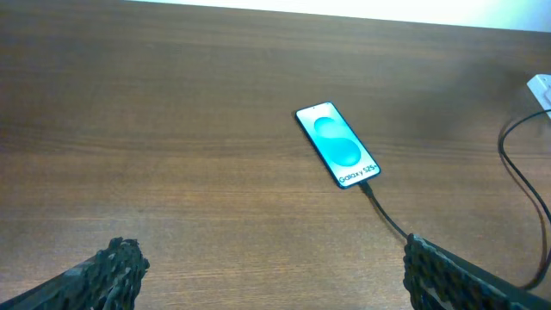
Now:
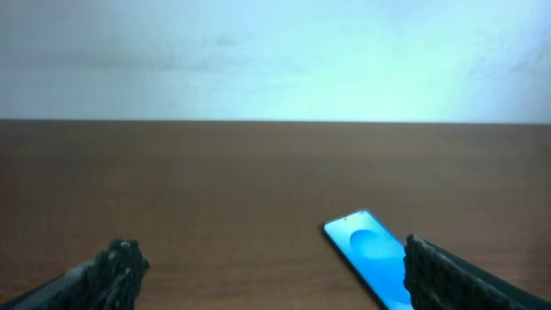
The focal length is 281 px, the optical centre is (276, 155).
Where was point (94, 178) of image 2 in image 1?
[106, 62]
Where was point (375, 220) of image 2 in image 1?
[336, 110]
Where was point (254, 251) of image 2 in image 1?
[243, 127]
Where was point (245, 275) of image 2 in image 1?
[236, 143]
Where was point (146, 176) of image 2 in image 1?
[151, 63]
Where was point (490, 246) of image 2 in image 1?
[414, 134]
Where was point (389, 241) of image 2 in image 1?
[343, 126]
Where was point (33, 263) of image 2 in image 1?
[82, 128]
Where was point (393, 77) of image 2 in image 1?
out of view
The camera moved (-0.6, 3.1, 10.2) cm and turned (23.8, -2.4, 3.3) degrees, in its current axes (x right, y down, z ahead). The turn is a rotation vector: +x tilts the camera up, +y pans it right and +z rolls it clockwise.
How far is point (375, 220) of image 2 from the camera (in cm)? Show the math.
Match in image 1: (336, 110)
Lens distortion: small
With the camera's turn undone = (336, 110) rotated by (-23.8, 2.4, -3.3) degrees = (350, 225)
Shift in x = 350 - 375 = -25 px
Pixels from centre = 350 - 276 = 74 px
Depth = (focal length × move right - pixels from centre × move ahead) / shift = (281 × (-0.6) - 74 × 10.2) / (-25) = (-168.6 - 754.8) / (-25) = -923.4 / (-25) = 36.9 cm
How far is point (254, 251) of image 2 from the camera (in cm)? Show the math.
Match in image 1: (243, 127)
Lens distortion: small
With the camera's turn undone = (243, 127) rotated by (-23.8, 2.4, -3.3) degrees = (256, 248)
Shift in y = 248 - 251 = -3 px, too small to triangulate
Depth ≈ 32.4 cm
